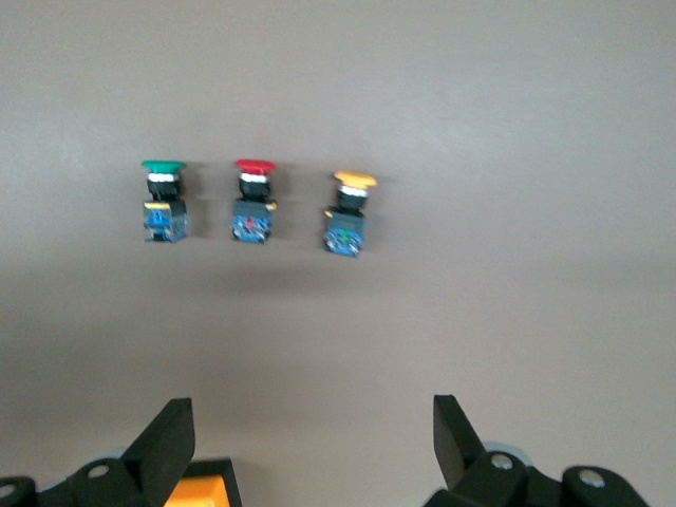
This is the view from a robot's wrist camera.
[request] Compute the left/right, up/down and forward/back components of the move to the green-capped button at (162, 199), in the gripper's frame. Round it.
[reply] left by 6 in, up by 3 in, forward by 9 in
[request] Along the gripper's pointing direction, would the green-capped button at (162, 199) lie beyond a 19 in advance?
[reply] no
